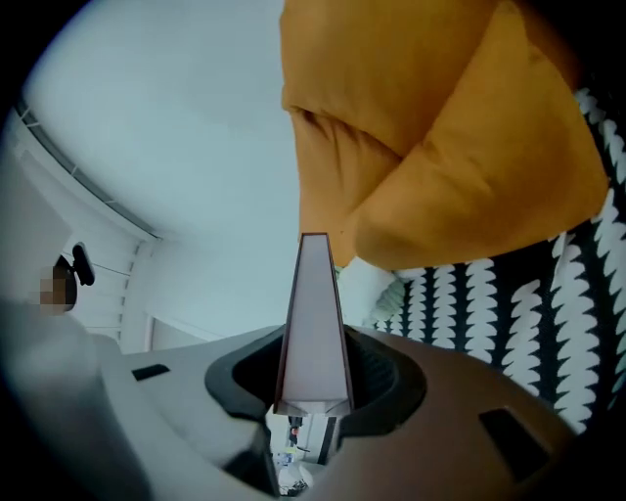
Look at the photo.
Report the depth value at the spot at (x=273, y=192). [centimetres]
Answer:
about 72.9 cm
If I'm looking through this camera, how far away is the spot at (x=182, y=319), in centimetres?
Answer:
about 136.0 cm
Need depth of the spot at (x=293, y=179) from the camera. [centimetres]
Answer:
about 62.3 cm
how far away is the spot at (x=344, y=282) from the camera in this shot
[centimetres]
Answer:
about 46.2 cm
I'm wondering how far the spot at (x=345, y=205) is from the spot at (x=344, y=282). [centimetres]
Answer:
about 25.6 cm
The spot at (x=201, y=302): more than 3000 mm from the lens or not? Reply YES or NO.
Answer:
NO
